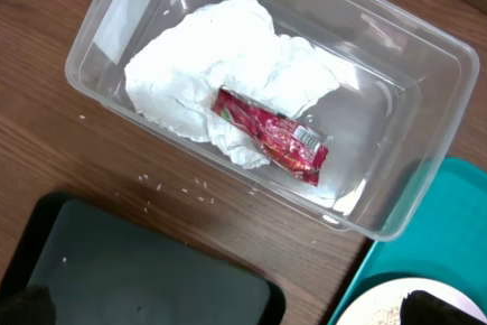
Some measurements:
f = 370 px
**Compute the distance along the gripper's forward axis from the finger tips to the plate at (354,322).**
21.2cm from the fingertips.

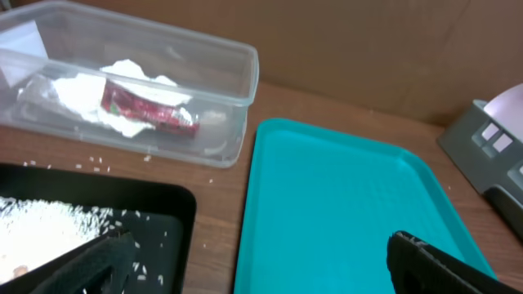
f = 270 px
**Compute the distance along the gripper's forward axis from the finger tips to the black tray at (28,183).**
13.8cm from the fingertips.

